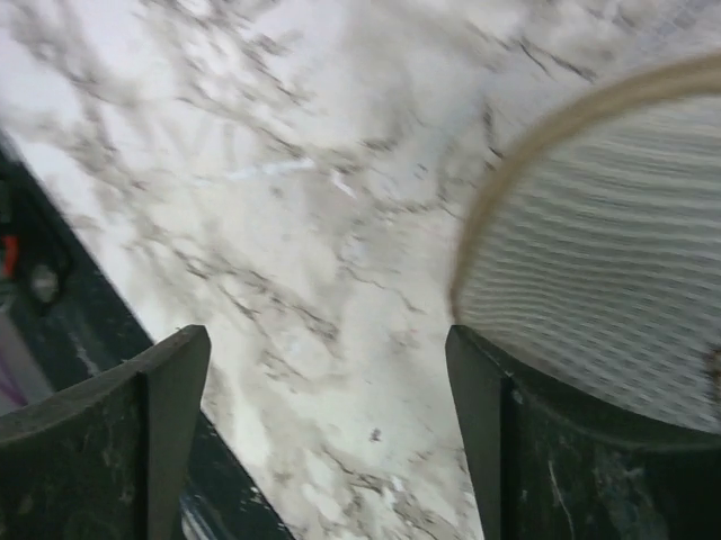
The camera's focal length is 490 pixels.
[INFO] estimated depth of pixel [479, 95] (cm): 21
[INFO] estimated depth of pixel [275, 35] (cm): 25
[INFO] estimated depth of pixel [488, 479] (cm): 11
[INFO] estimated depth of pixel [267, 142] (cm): 26
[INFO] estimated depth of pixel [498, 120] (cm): 20
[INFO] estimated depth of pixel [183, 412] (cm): 12
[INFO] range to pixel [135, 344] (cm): 34
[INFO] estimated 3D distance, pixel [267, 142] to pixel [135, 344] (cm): 18
